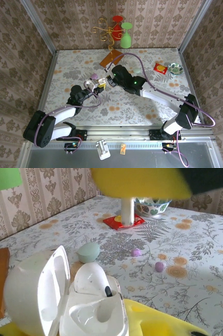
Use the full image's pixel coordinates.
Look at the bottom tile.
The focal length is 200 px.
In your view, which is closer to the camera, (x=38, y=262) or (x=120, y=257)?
(x=38, y=262)

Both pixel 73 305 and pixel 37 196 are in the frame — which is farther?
pixel 37 196

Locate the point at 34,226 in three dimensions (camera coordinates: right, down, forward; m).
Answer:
(-0.243, -0.079, 0.615)

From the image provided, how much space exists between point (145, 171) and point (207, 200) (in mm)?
718

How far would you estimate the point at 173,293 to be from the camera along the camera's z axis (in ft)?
1.222

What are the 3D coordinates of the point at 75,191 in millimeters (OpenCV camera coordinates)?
(-140, -238, 767)

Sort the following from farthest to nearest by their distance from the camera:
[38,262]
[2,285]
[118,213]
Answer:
[118,213] → [2,285] → [38,262]

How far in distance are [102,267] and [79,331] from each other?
38.1 cm

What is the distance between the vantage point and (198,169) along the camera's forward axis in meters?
0.069

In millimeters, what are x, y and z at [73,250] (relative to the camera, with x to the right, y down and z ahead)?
(-95, -4, 495)

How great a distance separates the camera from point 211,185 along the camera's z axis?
0.073 meters

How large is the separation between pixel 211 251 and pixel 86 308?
47.8 cm

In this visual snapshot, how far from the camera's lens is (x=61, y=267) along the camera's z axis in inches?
3.11

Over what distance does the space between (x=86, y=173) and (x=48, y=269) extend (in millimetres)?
797

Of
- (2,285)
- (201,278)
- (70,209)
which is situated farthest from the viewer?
(70,209)

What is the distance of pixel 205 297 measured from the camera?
36.3 centimetres

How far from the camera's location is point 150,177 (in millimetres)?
75

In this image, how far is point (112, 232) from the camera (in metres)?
0.569

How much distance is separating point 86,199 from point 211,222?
47.7 cm

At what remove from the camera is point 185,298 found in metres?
0.362

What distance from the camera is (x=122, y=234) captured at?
1.844ft

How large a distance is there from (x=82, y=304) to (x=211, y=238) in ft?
1.748

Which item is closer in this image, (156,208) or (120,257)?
(120,257)
